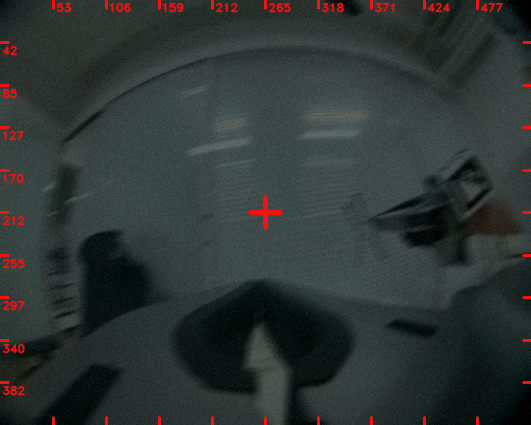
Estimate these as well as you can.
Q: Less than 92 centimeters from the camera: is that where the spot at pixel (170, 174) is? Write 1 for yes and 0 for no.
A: 1
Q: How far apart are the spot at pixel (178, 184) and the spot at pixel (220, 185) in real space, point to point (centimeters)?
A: Approximately 19.6 centimeters
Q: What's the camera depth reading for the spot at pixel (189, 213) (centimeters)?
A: Approximately 55.4 centimeters
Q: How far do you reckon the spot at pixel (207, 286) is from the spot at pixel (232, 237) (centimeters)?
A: Approximately 21.0 centimeters
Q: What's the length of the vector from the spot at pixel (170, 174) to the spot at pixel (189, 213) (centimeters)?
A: Approximately 21.8 centimeters
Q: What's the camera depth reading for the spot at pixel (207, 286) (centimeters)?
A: Approximately 49.0 centimeters
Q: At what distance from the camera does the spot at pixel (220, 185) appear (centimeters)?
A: Approximately 58.0 centimeters
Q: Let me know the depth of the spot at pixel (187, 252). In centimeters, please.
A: Approximately 52.4 centimeters
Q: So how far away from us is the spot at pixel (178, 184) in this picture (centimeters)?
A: Approximately 57.9 centimeters
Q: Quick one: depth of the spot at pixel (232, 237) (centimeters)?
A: Approximately 53.9 centimeters
